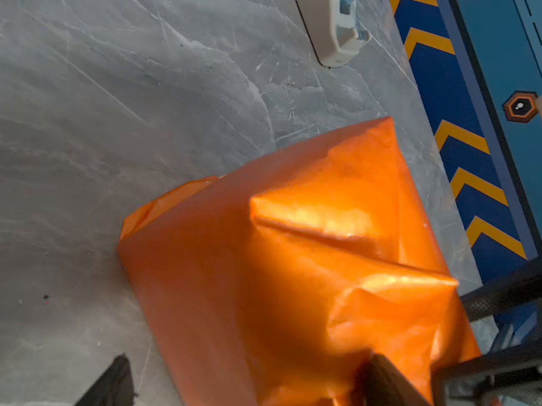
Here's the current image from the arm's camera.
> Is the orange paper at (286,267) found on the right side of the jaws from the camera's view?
yes
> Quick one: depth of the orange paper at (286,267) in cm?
9.0 centimeters
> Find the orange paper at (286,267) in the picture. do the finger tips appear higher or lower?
lower
